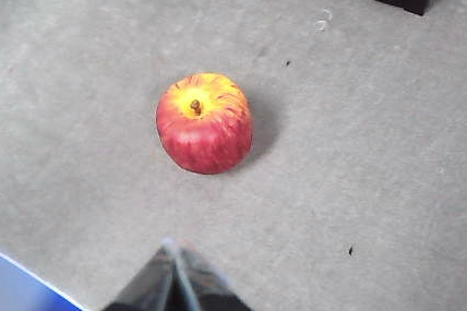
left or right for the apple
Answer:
Right
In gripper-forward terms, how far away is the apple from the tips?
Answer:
20.9 cm
